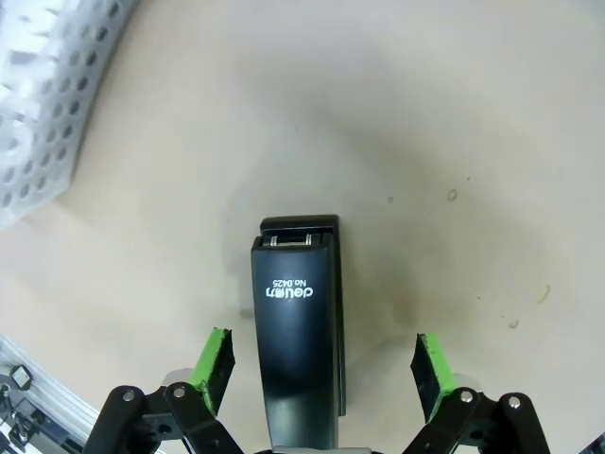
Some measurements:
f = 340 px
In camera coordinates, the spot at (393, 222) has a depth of 0.140 m.
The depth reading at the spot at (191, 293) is 0.165 m.
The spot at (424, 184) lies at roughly 0.132 m from the camera.
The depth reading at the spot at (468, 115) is 0.120 m.
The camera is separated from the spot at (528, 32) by 0.103 m.
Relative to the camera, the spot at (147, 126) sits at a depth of 0.138 m.
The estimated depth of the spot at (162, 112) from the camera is 0.135 m.
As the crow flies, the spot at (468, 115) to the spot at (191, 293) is 0.152 m.
